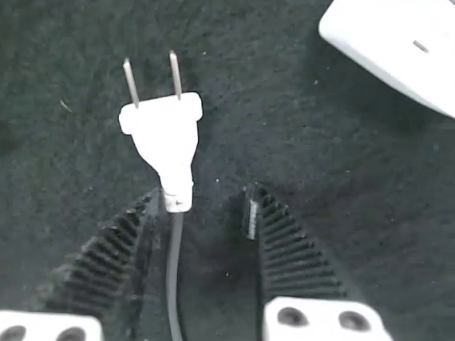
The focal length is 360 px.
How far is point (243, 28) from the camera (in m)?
0.105
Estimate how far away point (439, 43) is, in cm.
9.0
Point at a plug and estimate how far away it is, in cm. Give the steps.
Position in the image: (161, 124)
Edge pixels: (121, 128), (197, 134)
Size in pixels = sqrt((197 - 121)^2 + (134 - 128)^2) = 76 px
Real size ≈ 2.3 cm
Depth = focal length * real size / size in pixels = 360 * 2.3 / 76 = 10.9 cm
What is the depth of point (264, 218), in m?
0.109
